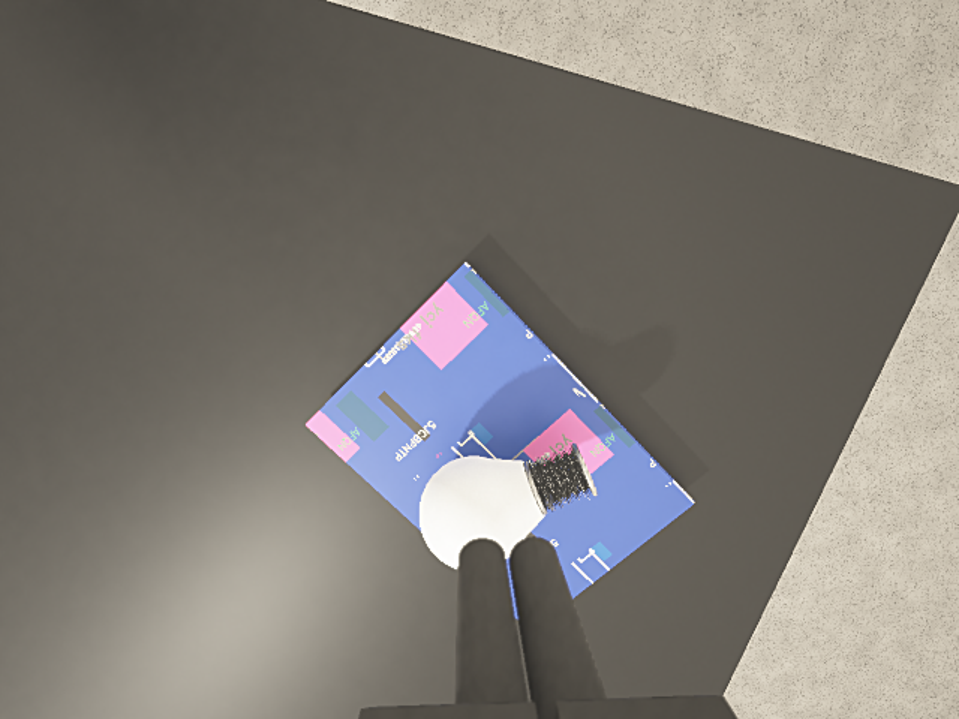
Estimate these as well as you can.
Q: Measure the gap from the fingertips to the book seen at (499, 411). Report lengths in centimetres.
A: 11.3 cm.
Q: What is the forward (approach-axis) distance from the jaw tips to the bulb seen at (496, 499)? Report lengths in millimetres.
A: 71 mm.
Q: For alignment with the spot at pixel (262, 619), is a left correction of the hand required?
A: Yes.
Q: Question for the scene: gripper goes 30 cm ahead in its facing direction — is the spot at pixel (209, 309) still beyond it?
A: No.
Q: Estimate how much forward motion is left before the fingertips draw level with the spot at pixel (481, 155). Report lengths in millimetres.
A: 125 mm.
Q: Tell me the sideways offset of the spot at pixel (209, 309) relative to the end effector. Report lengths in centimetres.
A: Left: 14.5 cm.
